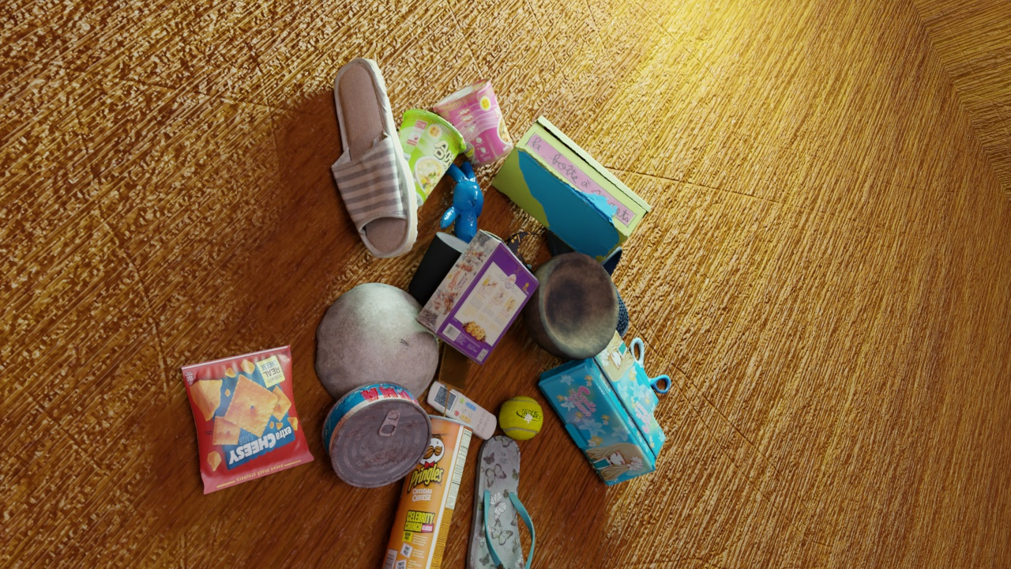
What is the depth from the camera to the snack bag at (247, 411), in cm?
84.7
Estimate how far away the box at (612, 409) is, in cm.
116.2
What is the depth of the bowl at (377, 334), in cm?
95.2
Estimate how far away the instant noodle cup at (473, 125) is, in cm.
108.7
